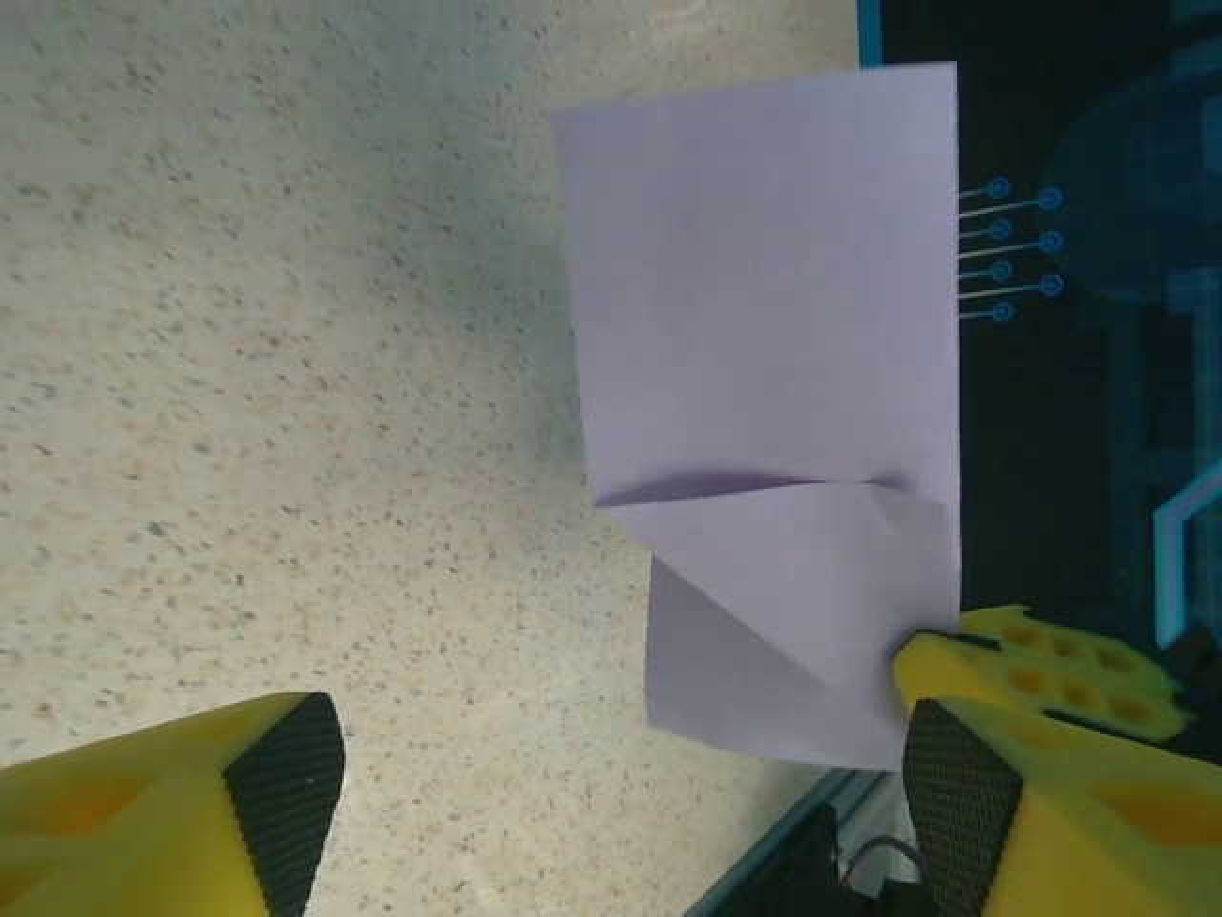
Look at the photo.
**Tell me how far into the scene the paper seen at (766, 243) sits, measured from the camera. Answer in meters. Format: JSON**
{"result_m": 0.182}

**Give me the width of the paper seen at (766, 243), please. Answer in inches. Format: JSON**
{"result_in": 3.8}

